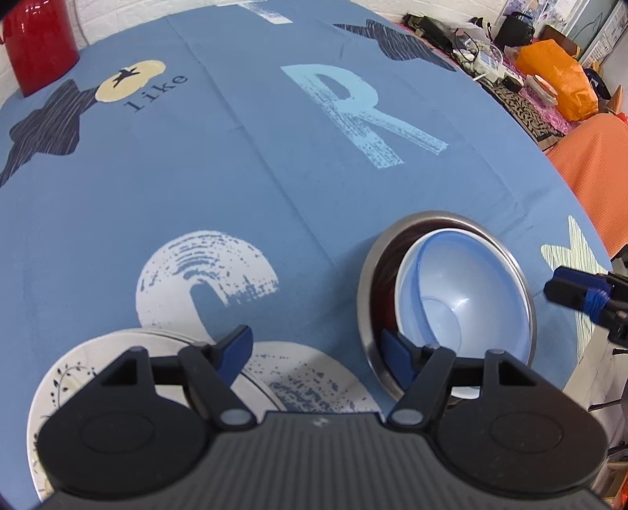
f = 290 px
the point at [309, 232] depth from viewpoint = 225 millimetres
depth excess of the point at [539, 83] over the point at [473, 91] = 278 millimetres
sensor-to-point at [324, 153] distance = 264 millimetres
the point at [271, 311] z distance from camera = 195 millimetres
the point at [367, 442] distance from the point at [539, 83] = 1203 millimetres
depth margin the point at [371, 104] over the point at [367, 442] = 264 millimetres
